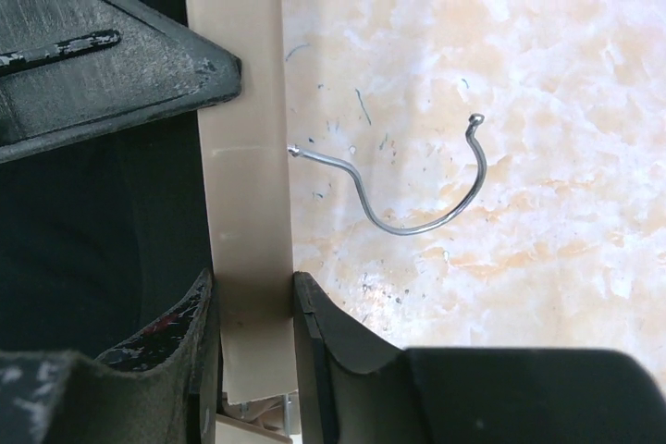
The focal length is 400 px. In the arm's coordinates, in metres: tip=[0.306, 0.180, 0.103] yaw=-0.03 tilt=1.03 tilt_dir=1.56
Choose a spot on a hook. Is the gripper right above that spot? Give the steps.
Hook: at (298, 152)
Spot straight below the gripper: (264, 279)
Offset right in the image ≈ 0.017 m
Offset up in the image ≈ 0.079 m
Image right, in the arm's axes = (cos(yaw), sin(yaw)) = (cos(-0.03), sin(-0.03)) = (1.000, -0.030)
Image up, in the arm's axes = (-sin(yaw), cos(yaw)) = (0.030, 1.000)
Move = offset right × image right + offset up × image up = 0.017 × (1.000, -0.030) + 0.079 × (0.030, 1.000) = (0.019, 0.078) m
Target = tip + move = (0.306, 0.180) + (0.019, 0.078) = (0.325, 0.258) m
Length of the move = √(0.019² + 0.078²) = 0.080 m
Lined up (within 0.02 m)? 0.080 ≥ 0.02, so no
